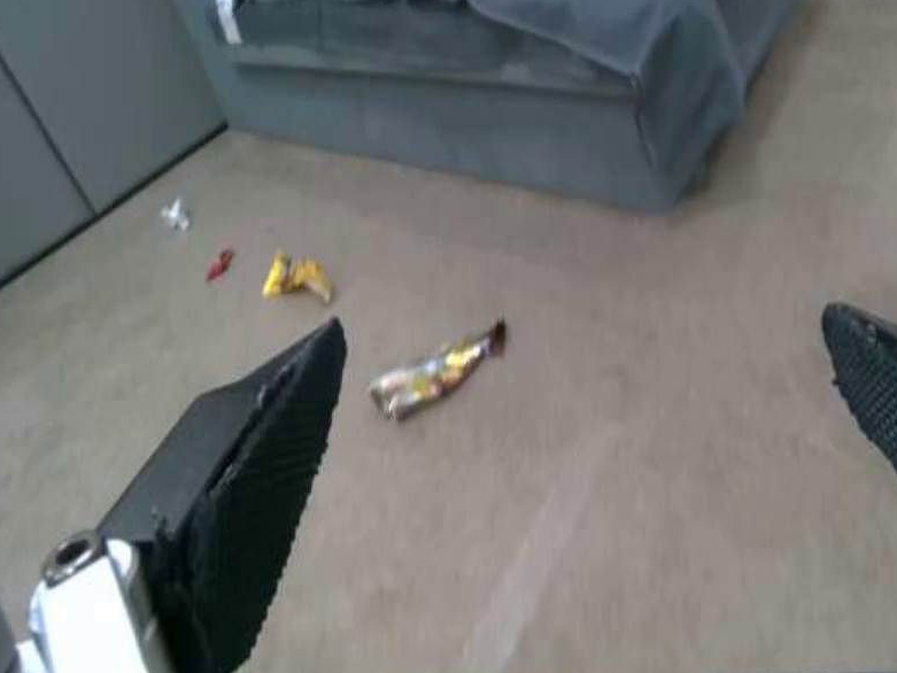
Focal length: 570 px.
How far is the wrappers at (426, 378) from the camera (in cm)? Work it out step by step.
Real size ≈ 19.9 cm
Edge pixels: (376, 404), (505, 340)
Size in pixels = sqrt((505 - 376)^2 + (404 - 340)^2) = 144 px
Depth = focal length * real size / size in pixels = 570 * 19.9 / 144 = 78.8 cm
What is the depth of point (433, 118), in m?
1.166
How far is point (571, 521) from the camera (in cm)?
64.1
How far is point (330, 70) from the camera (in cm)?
128.2
